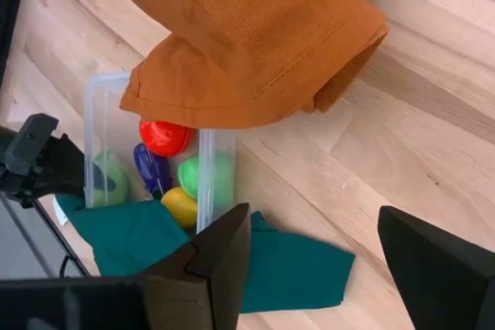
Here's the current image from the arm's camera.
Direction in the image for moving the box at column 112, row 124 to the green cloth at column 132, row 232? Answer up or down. down
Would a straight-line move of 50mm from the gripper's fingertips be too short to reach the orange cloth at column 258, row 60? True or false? true
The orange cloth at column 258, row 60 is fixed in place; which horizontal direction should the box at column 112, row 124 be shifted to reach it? right
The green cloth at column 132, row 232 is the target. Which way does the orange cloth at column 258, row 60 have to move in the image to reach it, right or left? left
